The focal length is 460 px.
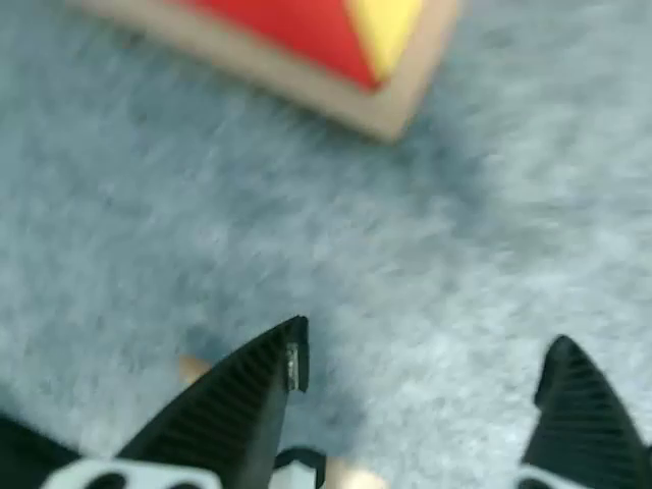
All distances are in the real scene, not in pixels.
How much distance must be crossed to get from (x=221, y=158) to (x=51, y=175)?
53 millimetres

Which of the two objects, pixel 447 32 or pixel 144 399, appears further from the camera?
pixel 144 399

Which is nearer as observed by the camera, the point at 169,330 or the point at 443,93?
the point at 443,93

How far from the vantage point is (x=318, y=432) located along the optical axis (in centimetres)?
17.0

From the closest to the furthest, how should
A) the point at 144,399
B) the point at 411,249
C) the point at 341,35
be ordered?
1. the point at 341,35
2. the point at 411,249
3. the point at 144,399

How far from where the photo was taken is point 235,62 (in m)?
0.122

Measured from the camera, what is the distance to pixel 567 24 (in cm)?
12.6

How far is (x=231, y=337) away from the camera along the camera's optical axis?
0.520 feet

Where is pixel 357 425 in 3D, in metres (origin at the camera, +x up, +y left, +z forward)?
(-0.066, -0.007, 0.169)

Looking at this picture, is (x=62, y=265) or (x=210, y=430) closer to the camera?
(x=210, y=430)

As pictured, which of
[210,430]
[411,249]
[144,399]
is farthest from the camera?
[144,399]

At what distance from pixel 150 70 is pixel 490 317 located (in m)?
0.130

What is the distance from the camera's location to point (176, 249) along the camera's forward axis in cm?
14.9

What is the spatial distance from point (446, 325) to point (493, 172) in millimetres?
53

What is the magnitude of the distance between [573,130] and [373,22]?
0.216 feet

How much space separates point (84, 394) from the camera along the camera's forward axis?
16.7cm

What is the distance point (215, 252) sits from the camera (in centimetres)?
14.9

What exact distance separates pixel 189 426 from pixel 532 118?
0.119m

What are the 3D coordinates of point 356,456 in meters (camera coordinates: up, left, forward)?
(-0.080, -0.007, 0.173)

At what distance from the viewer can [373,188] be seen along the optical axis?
141mm

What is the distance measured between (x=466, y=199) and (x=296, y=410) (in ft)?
0.313

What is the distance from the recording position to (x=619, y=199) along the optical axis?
0.140 m

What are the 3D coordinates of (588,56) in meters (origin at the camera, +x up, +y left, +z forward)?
(0.052, -0.070, 0.128)
